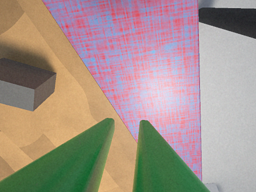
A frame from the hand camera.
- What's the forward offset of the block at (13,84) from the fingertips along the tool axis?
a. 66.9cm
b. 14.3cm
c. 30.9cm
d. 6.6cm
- d. 6.6cm
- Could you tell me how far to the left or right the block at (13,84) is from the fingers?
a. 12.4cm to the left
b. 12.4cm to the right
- a. 12.4cm to the left
